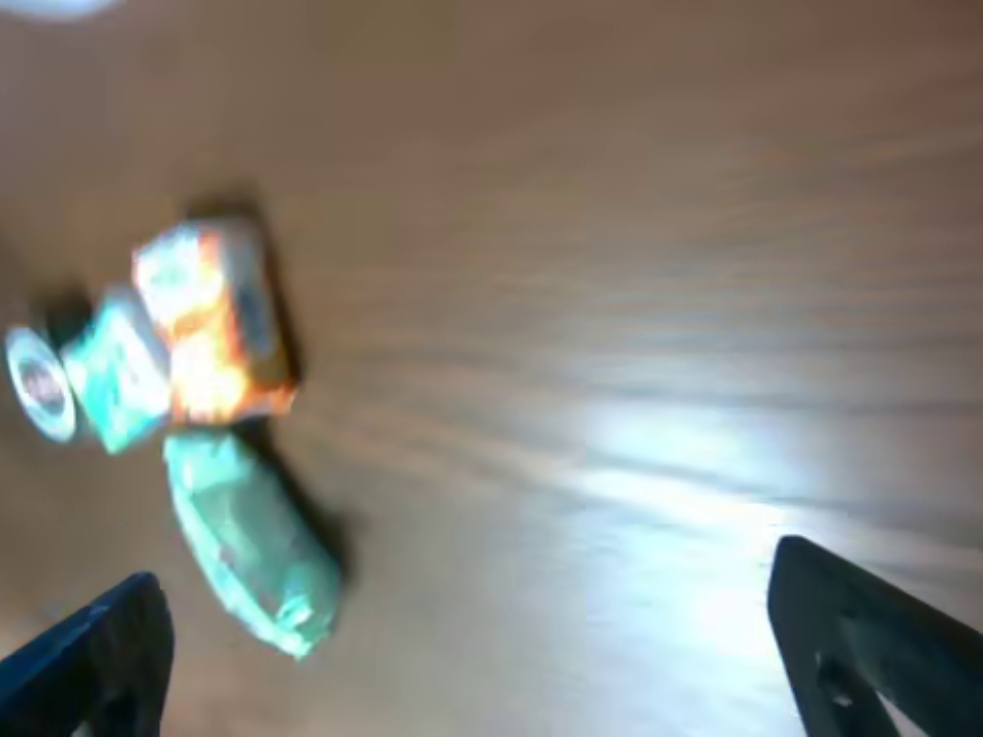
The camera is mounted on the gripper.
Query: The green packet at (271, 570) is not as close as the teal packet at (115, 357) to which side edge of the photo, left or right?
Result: Left
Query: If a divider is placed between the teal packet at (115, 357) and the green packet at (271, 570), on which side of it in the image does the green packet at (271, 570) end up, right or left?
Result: Right
